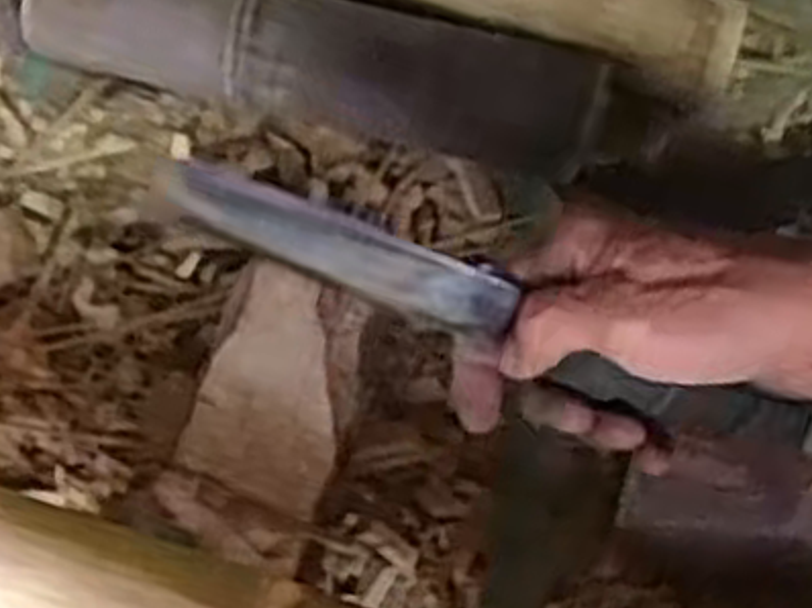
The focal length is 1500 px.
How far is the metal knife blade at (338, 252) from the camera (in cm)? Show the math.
Edge pixels: (161, 182), (514, 320)
Physical size ≈ 13.5 cm
Apparent size = sqrt((514 - 161)^2 + (320 - 182)^2) = 379 px
Distance from the camera = focal length * physical size / apparent size = 1500 * 13.5 / 379 = 53.4 cm
